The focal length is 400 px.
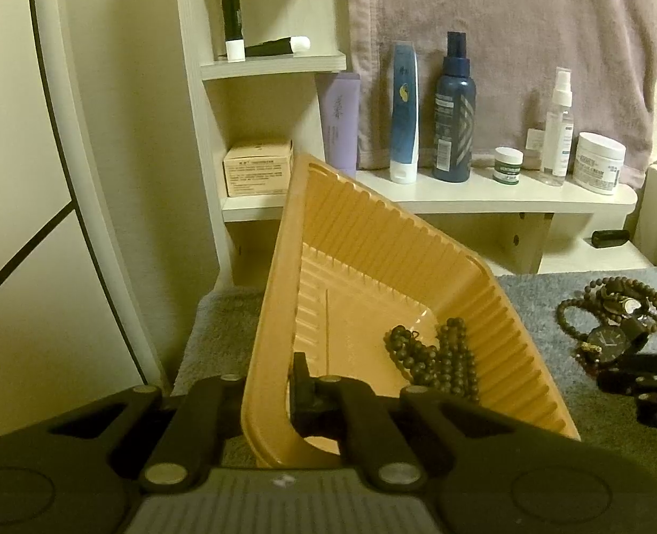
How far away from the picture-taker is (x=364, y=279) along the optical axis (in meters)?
0.342

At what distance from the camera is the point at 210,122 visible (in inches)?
12.35

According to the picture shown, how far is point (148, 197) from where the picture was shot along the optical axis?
0.436 meters

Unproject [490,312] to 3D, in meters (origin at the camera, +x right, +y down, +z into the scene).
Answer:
(0.140, 0.038, 0.319)

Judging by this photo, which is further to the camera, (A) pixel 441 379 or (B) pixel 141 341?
(B) pixel 141 341

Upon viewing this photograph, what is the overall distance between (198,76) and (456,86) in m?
0.237

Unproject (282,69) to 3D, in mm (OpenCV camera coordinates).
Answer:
(-33, -156, 282)

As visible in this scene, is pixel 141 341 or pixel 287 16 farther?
pixel 141 341

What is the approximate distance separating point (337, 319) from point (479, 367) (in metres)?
0.124

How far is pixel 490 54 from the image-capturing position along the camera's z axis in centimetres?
34.9

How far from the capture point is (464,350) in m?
0.305

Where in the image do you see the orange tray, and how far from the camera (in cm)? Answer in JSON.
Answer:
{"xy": [378, 266], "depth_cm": 34.8}

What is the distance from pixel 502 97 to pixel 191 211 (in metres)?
0.385

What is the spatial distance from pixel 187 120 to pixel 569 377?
1.494ft

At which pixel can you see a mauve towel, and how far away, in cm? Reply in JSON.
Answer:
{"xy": [507, 21], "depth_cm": 32.7}

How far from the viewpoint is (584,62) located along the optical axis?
0.347m

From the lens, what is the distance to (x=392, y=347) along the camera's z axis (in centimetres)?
27.5

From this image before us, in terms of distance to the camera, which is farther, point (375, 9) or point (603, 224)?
point (603, 224)

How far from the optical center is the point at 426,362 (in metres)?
0.278
